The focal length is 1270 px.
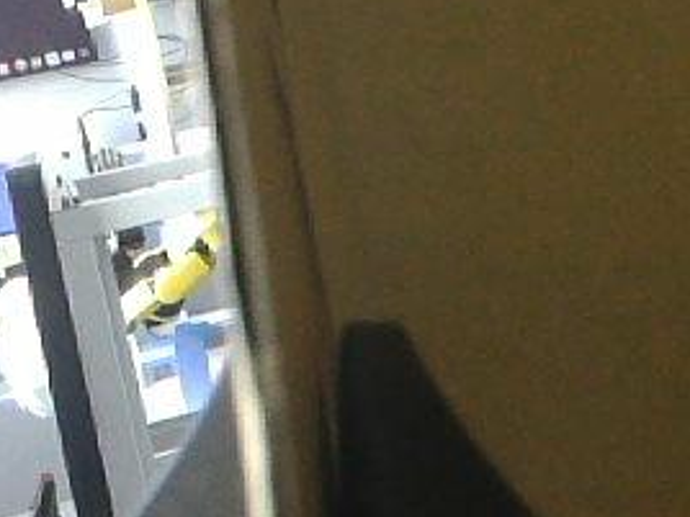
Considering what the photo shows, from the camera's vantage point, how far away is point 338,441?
106mm

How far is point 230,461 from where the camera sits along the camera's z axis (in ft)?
0.306

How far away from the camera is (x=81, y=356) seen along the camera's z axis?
1.831 meters

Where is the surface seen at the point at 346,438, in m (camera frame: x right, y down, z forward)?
(0.000, 0.014, 0.103)

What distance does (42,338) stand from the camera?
1828 mm

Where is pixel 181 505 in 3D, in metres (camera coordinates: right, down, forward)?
(-0.011, 0.016, 0.088)

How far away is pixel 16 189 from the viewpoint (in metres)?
1.804

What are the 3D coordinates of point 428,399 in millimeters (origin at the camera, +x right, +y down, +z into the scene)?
(6, 11, 102)

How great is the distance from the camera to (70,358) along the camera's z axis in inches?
71.90

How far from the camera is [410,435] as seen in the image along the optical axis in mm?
96

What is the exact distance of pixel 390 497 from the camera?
89 millimetres

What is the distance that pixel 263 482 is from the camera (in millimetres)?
90
